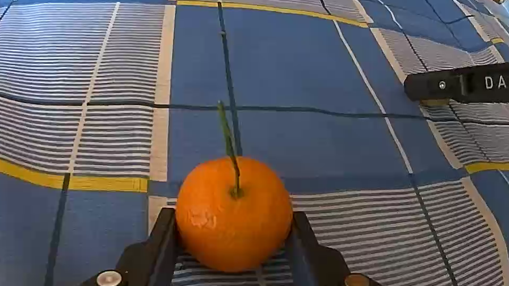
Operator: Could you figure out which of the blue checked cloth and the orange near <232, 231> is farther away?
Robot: The blue checked cloth
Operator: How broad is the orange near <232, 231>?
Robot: Around 3.9 cm
